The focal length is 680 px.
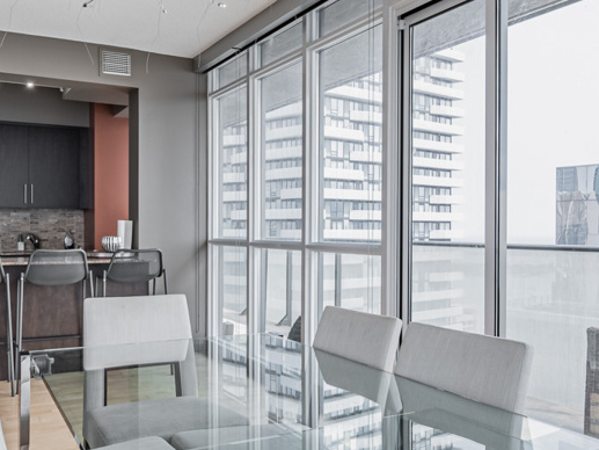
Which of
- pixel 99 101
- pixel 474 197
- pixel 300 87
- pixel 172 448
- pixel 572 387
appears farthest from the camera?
pixel 99 101

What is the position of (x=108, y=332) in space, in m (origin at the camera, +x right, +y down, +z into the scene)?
(-0.84, 0.47, 2.95)

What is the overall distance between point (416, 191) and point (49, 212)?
16.9 feet

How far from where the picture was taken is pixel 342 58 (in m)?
4.39

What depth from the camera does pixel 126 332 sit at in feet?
9.74

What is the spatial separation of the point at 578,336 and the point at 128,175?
5.37 m

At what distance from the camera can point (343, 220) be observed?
14.2ft

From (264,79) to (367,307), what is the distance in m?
2.23

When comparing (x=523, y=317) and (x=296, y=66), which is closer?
(x=523, y=317)

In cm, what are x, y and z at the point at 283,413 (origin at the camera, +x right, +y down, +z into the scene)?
(-4, 51, 183)

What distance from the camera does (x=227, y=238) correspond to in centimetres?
593

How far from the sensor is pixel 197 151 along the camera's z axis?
20.6 ft

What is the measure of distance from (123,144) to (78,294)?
8.98 feet

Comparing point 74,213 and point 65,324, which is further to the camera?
point 74,213

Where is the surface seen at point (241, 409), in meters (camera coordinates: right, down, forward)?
(-0.16, 0.52, 1.90)

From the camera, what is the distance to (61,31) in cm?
547

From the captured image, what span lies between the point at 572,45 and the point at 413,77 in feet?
3.43

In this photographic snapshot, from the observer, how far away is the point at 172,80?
20.3 feet

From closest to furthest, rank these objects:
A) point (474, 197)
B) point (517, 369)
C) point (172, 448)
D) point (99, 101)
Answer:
1. point (172, 448)
2. point (517, 369)
3. point (474, 197)
4. point (99, 101)

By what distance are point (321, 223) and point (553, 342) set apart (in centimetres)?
203

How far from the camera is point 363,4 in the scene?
4119mm

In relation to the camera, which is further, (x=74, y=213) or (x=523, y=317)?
(x=74, y=213)

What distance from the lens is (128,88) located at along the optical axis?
6.05 m
